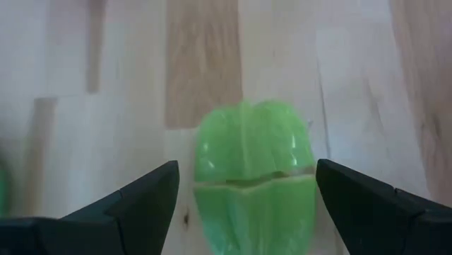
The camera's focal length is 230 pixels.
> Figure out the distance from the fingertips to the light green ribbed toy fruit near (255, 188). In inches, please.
0.9 inches.
